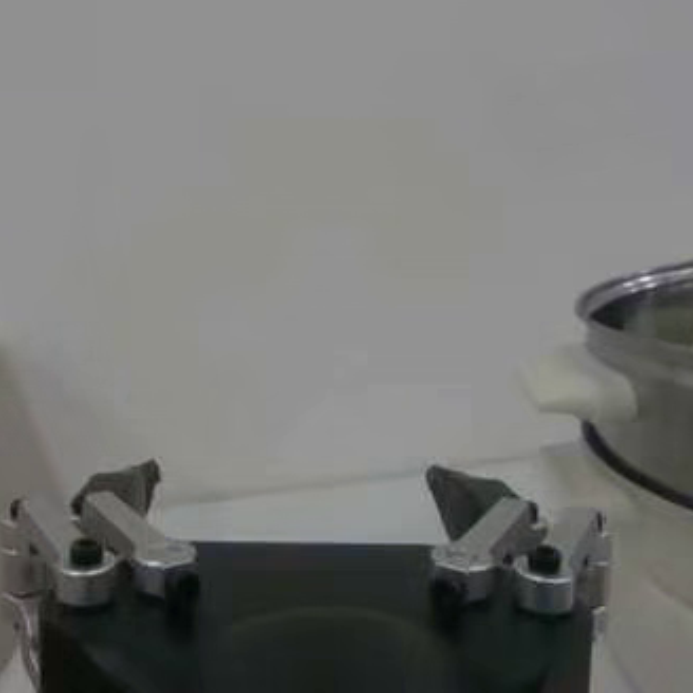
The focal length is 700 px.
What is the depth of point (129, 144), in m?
0.691
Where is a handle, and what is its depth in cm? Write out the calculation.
Location: (573, 385)
Endpoints: (522, 383), (630, 383)
Size in the image = 630 − 522 = 108 px
Actual size ≈ 5.2 cm
Distance = focal length × actual size / size in the image = 700 × 5.2 / 108 = 33.7 cm
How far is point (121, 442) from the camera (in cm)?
73.9
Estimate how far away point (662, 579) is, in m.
0.343
